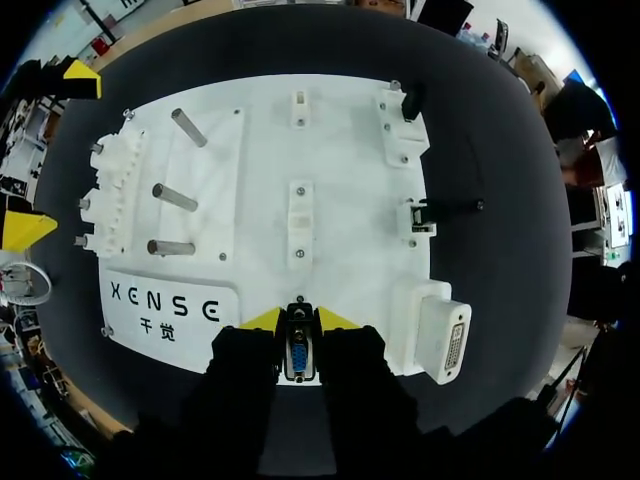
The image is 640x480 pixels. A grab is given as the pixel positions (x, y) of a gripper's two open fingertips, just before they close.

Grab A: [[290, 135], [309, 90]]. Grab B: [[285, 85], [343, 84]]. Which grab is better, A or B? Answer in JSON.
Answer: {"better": "A", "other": "misses"}

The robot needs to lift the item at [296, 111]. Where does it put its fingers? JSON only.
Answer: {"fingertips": [[278, 111], [323, 112]]}

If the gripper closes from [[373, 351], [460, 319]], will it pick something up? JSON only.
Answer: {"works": true}

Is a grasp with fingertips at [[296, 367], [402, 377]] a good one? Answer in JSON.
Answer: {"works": false, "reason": "finger_hits_object"}

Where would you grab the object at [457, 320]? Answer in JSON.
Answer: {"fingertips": [[404, 383], [448, 270]]}

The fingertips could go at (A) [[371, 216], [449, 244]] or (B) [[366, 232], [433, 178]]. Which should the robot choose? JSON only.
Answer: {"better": "A", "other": "slips"}

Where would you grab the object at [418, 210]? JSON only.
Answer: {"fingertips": [[405, 188], [423, 255]]}

